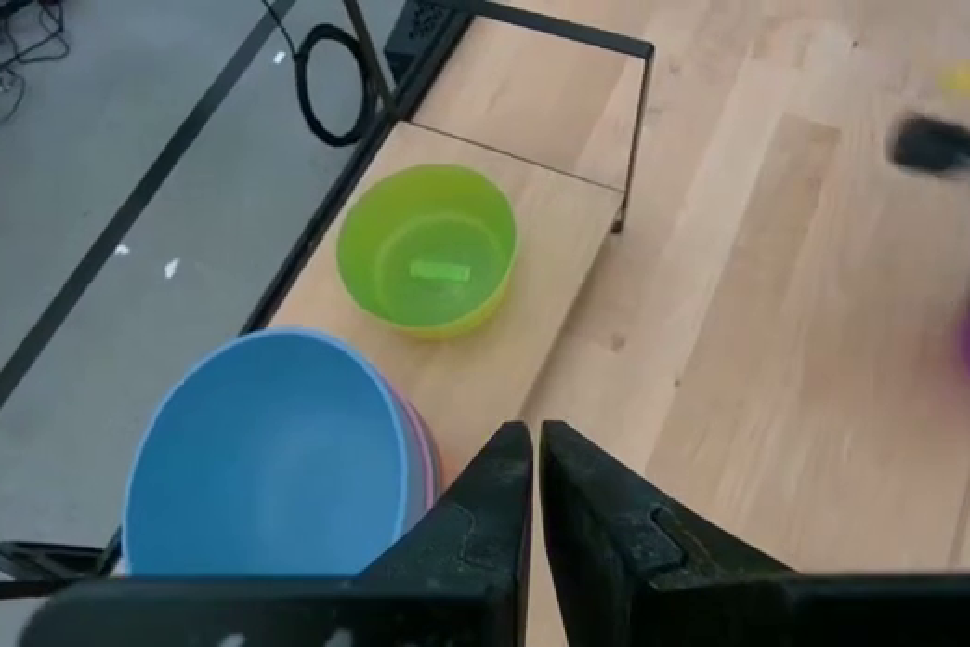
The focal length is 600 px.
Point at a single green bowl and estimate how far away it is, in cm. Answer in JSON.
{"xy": [428, 246], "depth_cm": 44.1}
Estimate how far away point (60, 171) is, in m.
1.736
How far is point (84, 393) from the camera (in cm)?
146.2
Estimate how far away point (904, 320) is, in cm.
42.7
